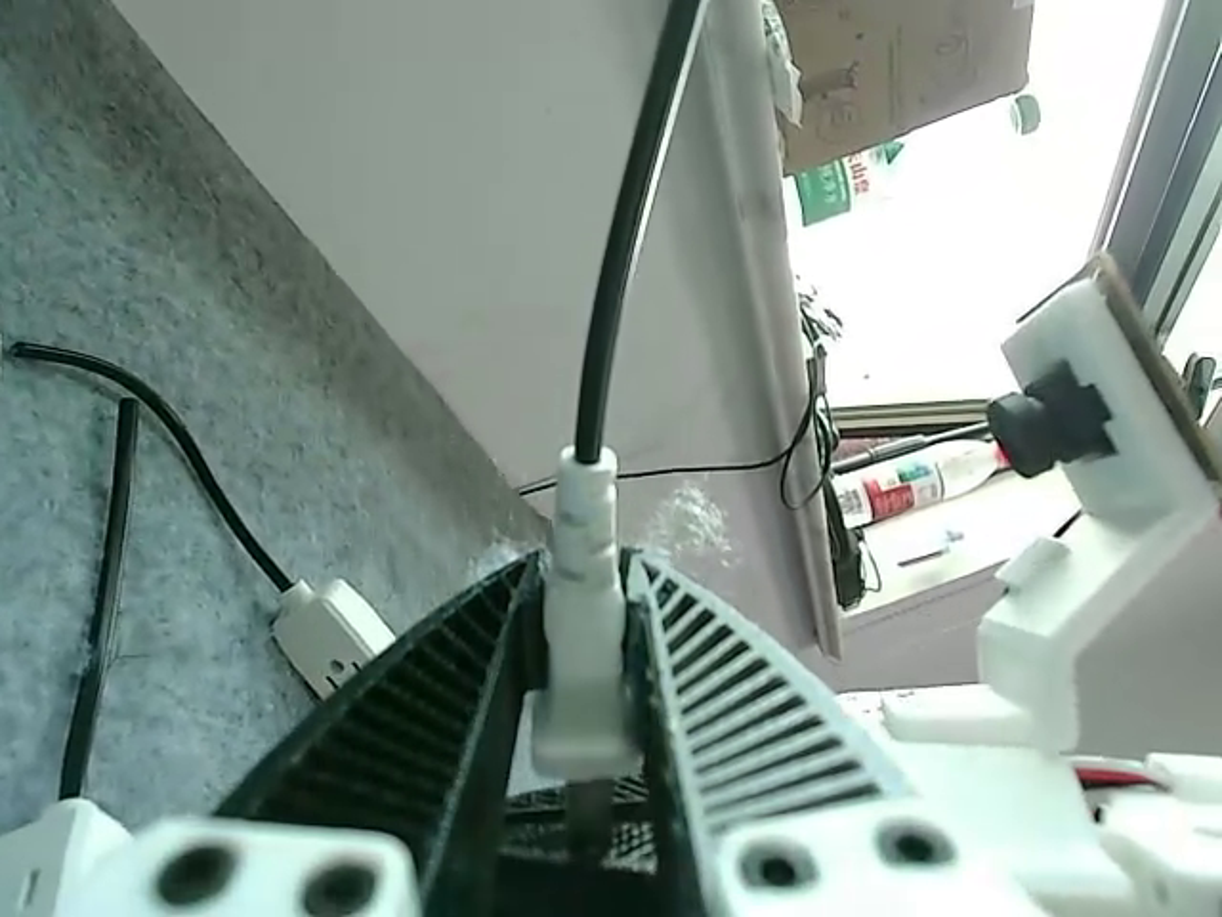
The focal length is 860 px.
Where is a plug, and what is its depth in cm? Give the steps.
Position in the image: (329, 631)
Edges: (289, 659), (362, 598)
Span in pixels = √((362 − 289)² + (659 − 598)²) = 95 px
Actual span ≈ 3.3 cm
Depth = focal length × actual span / span in pixels = 860 × 3.3 / 95 = 29.9 cm
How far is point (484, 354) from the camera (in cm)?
59.6
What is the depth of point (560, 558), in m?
0.113
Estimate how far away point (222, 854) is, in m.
0.071
